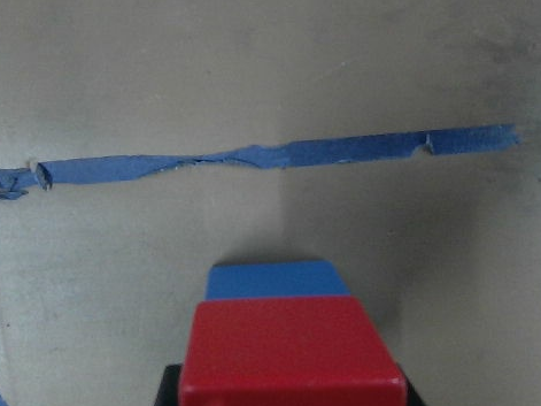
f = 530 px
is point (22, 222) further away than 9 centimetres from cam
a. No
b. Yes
b
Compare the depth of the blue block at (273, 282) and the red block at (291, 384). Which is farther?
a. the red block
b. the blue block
b
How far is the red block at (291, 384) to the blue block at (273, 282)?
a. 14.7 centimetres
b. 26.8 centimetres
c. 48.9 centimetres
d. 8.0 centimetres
d
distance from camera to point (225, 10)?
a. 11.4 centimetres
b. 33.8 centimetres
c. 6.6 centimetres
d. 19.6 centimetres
d
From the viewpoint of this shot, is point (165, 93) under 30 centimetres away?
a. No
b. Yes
b
